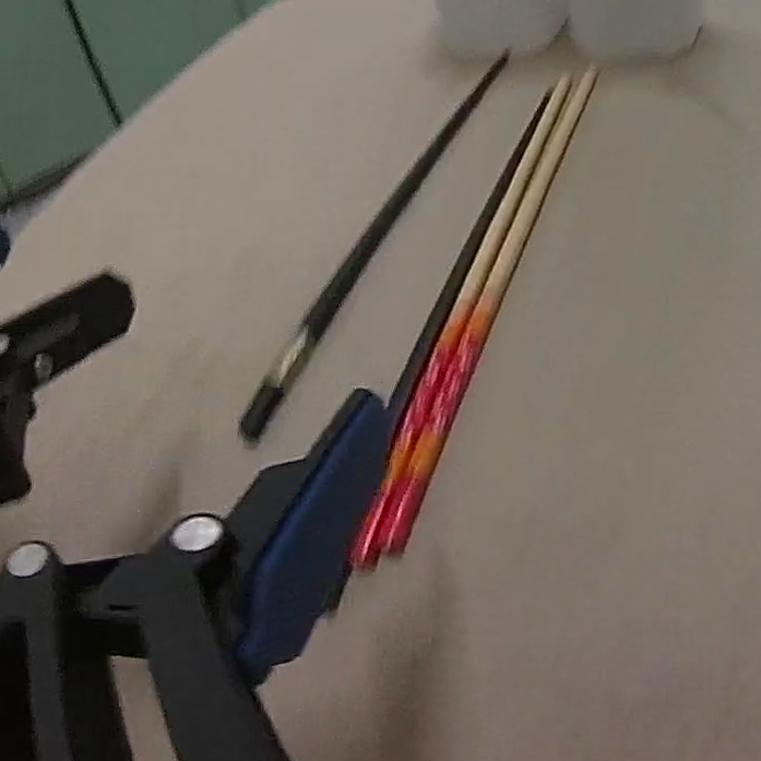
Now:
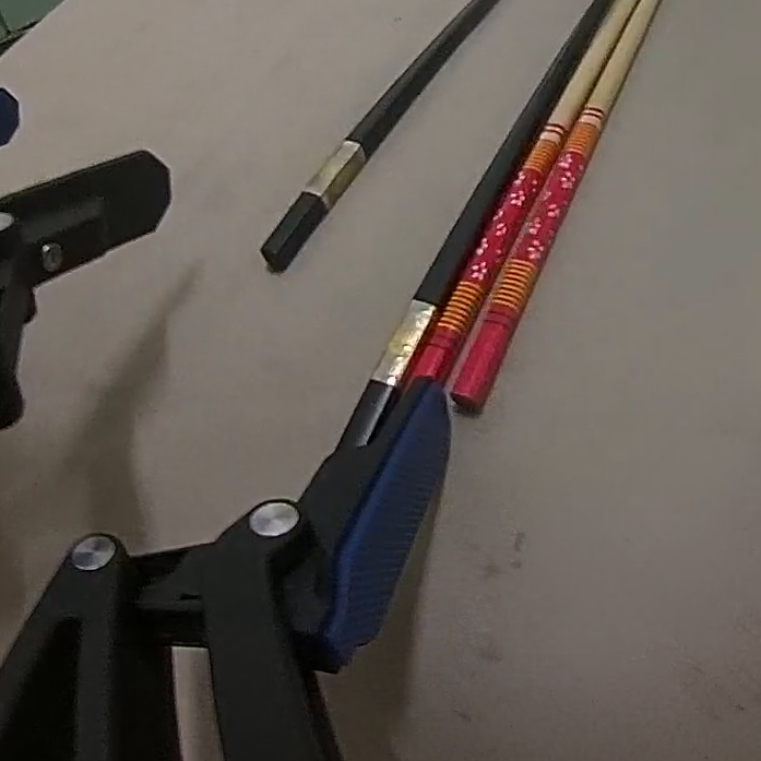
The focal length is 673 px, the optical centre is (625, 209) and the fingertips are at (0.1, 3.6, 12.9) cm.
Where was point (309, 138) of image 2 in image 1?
[270, 327]
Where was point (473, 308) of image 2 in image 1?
[398, 472]
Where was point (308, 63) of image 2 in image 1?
[266, 257]
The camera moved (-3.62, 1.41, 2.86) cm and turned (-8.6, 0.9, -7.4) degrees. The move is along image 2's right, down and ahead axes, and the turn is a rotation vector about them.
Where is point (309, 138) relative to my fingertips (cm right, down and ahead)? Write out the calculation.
Match in image 1: (270, 327)
Lens distortion: too large to triangulate
Estimated depth ≈ 17.5 cm
Right of the camera ≈ -9.0 cm
Down from the camera ≈ -2.0 cm
Offset = (right, down, depth) - fingertips = (-9.0, -2.0, 17.5) - (0.1, 3.6, 12.9) = (-9.1, -5.6, 4.6) cm
Between the fingers? no
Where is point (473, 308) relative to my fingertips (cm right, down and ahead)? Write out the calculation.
Match in image 1: (398, 472)
Lens distortion: too large to triangulate
Estimated depth ≈ 13.3 cm
Right of the camera = (x - centre x) · depth / focal length = (473 - 625) · 13.3 / 673 = -3.0 cm
Down from the camera = (y - centre y) · depth / focal length = (308 - 209) · 13.3 / 673 = 2.0 cm
Offset = (right, down, depth) - fingertips = (-3.0, 2.0, 13.3) - (0.1, 3.6, 12.9) = (-3.1, -1.6, 0.4) cm
Between the fingers? maybe
